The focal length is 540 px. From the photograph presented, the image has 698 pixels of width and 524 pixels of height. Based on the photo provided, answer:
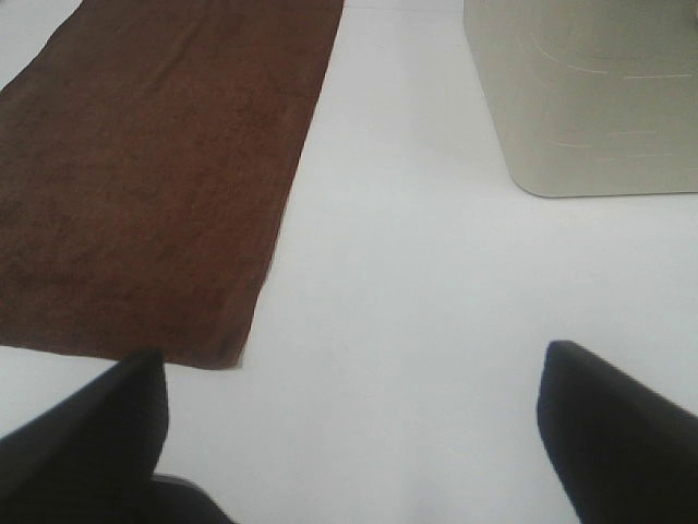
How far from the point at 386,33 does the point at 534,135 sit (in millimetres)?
274

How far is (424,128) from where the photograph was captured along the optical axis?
1.733 ft

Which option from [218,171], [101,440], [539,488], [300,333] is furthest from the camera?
[218,171]

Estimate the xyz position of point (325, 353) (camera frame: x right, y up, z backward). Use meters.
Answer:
(-0.017, -0.077, -0.381)

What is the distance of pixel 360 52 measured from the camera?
60.4 centimetres

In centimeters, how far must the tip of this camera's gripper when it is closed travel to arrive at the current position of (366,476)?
23.7

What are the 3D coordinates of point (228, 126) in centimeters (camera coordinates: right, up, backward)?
(-11.6, 11.3, -52.6)

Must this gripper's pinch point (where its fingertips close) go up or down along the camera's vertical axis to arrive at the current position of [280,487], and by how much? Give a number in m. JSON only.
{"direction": "down", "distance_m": 0.114}

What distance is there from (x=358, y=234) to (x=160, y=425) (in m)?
0.337

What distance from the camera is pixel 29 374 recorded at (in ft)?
1.221

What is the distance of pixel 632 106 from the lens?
0.391 m

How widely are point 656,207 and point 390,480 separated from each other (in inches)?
12.65

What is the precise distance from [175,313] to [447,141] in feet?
0.951

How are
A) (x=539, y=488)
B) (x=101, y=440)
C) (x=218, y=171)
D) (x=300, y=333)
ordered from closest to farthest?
(x=101, y=440)
(x=539, y=488)
(x=300, y=333)
(x=218, y=171)

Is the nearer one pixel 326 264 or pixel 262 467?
pixel 262 467

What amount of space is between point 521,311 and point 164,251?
279 mm

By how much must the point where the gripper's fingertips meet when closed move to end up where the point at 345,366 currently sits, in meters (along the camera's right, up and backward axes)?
(-0.003, -0.053, -0.255)

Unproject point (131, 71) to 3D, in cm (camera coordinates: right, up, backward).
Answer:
(-22.9, 18.0, -57.7)

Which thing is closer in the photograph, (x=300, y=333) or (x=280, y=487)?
(x=280, y=487)

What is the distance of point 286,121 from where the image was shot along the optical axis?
1.747ft

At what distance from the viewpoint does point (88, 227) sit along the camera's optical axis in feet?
1.467

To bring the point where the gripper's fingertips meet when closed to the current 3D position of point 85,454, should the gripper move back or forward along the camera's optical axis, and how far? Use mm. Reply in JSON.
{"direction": "back", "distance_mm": 34}

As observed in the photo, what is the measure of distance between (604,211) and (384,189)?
186 mm

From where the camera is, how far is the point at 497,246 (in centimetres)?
43.9

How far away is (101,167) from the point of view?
1.604ft

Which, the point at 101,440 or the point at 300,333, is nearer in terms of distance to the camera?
the point at 101,440

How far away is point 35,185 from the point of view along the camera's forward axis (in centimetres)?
47.5
